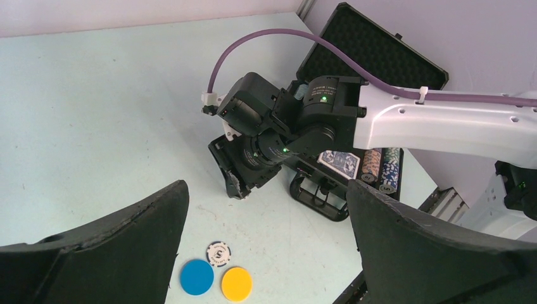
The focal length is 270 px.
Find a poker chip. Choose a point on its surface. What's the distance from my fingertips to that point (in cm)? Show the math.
Where the fingertips would meet: at (267, 185), depth ≈ 14.9 cm
Poker chip: at (218, 251), depth ≈ 44.5 cm
Ahead = object depth − fingertip depth = 44.5 − 14.9 = 29.6 cm
Right of the fingertips ≈ -8.2 cm
Down from the fingertips ≈ 14.4 cm
Distance = √(ahead² + right² + down²) = √(29.6² + (-8.2)² + 14.4²) = 33.9 cm
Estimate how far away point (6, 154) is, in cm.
39.5
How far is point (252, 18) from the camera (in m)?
0.79
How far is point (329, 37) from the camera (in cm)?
65.1
